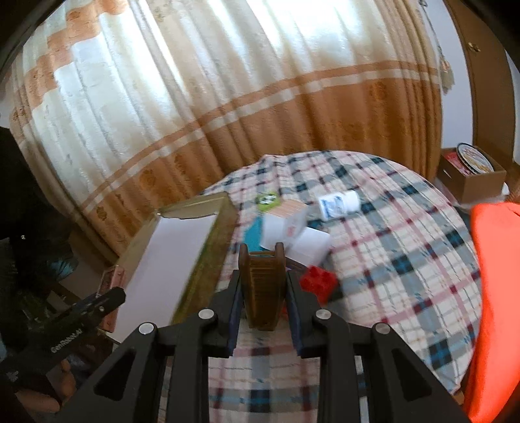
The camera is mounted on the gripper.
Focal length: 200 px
### What's the actual width across the white pill bottle near x=338, y=203? Tell me briefly.
I'd put it at 3.3 centimetres.

### Using depth, how far is the red brick near x=318, y=280 from the checked tablecloth near x=390, y=254? Tell me briefly.
Roughly 9.0 centimetres.

### How far is the box near x=182, y=247 from the brown wooden brush near x=262, y=286? Tell me briefly.
It comes to 26.5 centimetres.

### Is the red brick near x=318, y=280 farther from the camera than the box near x=182, y=247, or is it the other way around? Tell me briefly.
The box, I'd say.

### Find the distance between the brown wooden brush near x=262, y=286 and the camera. Tell me briefly.
11.0 centimetres.

